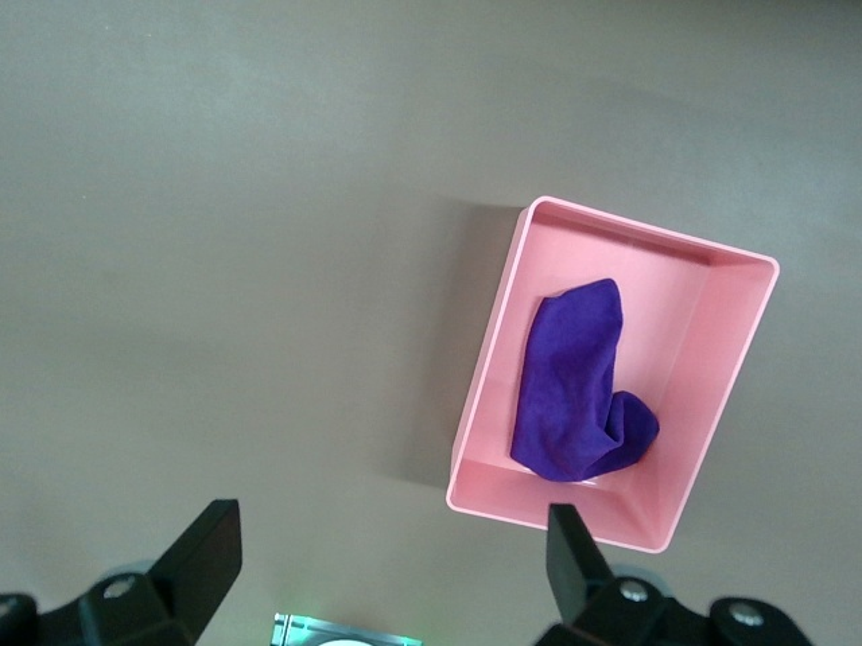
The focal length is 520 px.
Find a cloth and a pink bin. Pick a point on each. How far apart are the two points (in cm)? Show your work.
Cloth: pixel (571, 390), depth ≈ 57.7 cm
Pink bin: pixel (727, 364), depth ≈ 50.9 cm
Offset across the image ≈ 14.1 cm
Depth offset = 57.7 − 50.9 = 6.8 cm
Straight-line distance = √(offset across the image² + depth offset²) = √(14.1² + 6.8²) = 15.7 cm
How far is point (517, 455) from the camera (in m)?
0.613
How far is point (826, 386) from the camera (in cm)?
60.7
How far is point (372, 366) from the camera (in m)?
0.596
